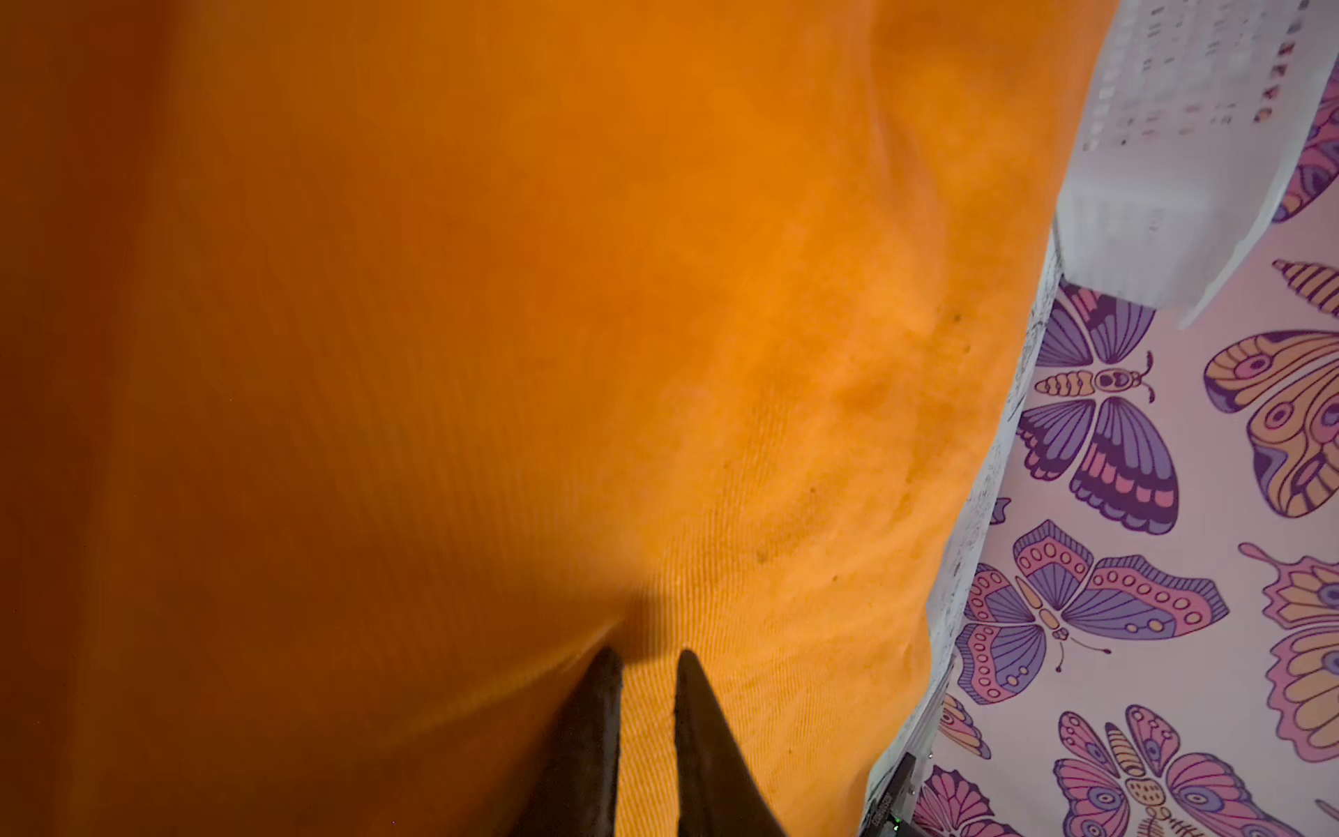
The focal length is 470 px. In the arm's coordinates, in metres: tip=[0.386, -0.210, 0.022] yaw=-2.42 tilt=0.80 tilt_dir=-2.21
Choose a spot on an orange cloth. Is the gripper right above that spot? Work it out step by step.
Orange cloth: pixel (681, 286)
Going straight down, the gripper lands at: (638, 667)
Gap right in the picture ≈ 0.002 m
Gap up in the picture ≈ 0.072 m
Picture right, in the arm's axes = (cos(yaw), sin(yaw)) = (cos(-2.42), sin(-2.42)) = (-0.751, -0.661)
Picture up, in the arm's axes = (-sin(yaw), cos(yaw)) = (0.661, -0.751)
Move = gap right * picture right + gap up * picture up = 0.002 * (-0.751, -0.661) + 0.072 * (0.661, -0.751) = (0.046, -0.055) m
New position = tip + move = (0.386, -0.210) + (0.046, -0.055) = (0.432, -0.265) m
Distance to move = sqrt(0.046^2 + (-0.055)^2) = 0.072 m
Lined up (within 0.02 m)? 0.072 >= 0.02, so no
